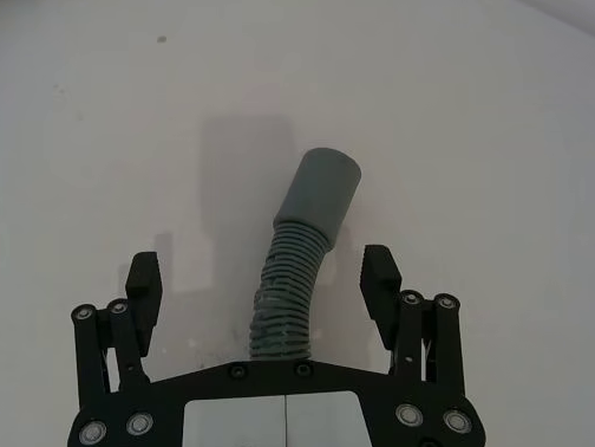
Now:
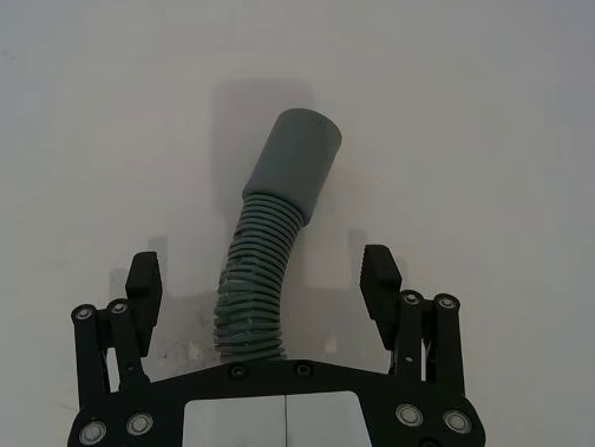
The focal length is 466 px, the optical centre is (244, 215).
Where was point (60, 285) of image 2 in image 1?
[104, 297]
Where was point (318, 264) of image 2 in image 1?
[337, 282]
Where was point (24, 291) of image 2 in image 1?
[70, 302]
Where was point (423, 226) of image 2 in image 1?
[430, 250]
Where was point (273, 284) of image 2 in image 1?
[303, 302]
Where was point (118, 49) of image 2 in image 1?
[156, 85]
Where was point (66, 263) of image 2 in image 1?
[109, 276]
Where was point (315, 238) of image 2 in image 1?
[335, 259]
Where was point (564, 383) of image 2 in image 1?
[558, 392]
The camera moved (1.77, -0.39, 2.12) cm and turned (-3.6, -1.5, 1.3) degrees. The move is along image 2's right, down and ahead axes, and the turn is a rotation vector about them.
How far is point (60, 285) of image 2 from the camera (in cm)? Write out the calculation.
In image 1: (104, 297)
Lens distortion: small
Without the rotation = (104, 297) rotated by (3.6, 1.5, -1.3) degrees = (120, 270)
Disparity in x = 120 - 60 = 60 px
Pixels from centre = 120 - 244 = -124 px
Depth = (focal length * move right - pixels from centre * move ahead) / disparity = (466 * 1.77 - (-124) * 2.12) / 60 = (824.82 - (-262.88)) / 60 = 1087.7 / 60 = 18.1 cm
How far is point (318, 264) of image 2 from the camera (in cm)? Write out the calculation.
In image 1: (337, 282)
Lens distortion: small
Without the rotation = (337, 282) rotated by (3.6, 1.5, -1.3) degrees = (350, 250)
Disparity in x = 350 - 318 = 32 px
Pixels from centre = 350 - 244 = 106 px
Depth = (focal length * move right - pixels from centre * move ahead) / disparity = (466 * 1.77 - 106 * 2.12) / 32 = (824.82 - 224.72) / 32 = 600.1 / 32 = 18.8 cm
